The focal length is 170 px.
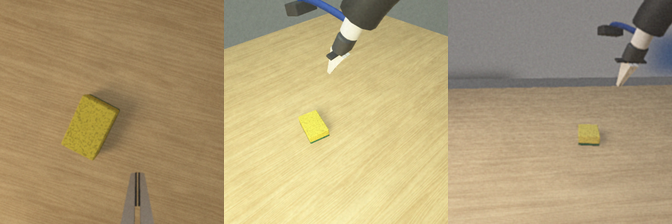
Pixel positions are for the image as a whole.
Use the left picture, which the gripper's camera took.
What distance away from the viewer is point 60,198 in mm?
319

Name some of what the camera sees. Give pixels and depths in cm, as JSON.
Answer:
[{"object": "sponge", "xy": [90, 126], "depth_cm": 25.7}]

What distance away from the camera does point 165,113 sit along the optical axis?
0.257m

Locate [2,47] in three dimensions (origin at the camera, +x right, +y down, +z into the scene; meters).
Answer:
(-0.166, -0.100, 0.300)

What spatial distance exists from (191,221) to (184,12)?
1.084ft

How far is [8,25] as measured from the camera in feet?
0.959

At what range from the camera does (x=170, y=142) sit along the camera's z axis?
0.261m

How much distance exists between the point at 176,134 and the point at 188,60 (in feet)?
0.373

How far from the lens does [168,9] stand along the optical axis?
23.6 cm

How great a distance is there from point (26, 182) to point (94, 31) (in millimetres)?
282

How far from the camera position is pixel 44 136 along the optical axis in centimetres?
30.7

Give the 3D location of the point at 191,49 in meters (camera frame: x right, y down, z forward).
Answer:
(0.117, -0.090, 0.236)

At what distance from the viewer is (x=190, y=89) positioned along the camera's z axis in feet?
0.798

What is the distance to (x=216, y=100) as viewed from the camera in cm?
23.7
